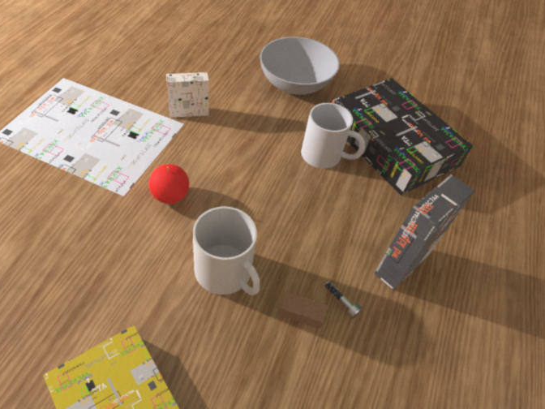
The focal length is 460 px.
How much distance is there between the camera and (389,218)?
0.82 meters

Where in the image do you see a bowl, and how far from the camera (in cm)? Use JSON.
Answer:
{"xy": [298, 64], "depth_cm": 105.4}

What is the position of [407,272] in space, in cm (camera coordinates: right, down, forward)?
(20.2, 10.2, 71.0)

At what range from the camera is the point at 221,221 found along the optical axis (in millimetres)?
692

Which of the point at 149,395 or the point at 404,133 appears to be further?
the point at 404,133

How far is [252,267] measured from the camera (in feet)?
2.06

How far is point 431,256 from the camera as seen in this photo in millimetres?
781

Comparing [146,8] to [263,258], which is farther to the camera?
[146,8]

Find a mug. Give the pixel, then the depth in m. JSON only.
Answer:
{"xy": [225, 241], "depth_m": 0.735}

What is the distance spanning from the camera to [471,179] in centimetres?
90.1

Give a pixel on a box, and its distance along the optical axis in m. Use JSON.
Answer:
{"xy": [402, 135], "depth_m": 0.872}

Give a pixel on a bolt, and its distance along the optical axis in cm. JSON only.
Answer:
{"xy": [345, 301], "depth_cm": 69.3}

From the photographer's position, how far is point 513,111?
104.3cm

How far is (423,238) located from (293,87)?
1.479 ft

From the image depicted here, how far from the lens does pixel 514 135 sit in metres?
0.99

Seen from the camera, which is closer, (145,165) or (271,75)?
(145,165)

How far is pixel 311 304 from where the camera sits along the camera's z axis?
676 mm

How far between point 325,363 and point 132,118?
586mm

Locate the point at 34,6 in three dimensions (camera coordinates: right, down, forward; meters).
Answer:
(-0.596, -0.495, 1.115)

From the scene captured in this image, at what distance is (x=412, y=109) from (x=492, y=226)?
263mm

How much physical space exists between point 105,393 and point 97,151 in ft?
1.49
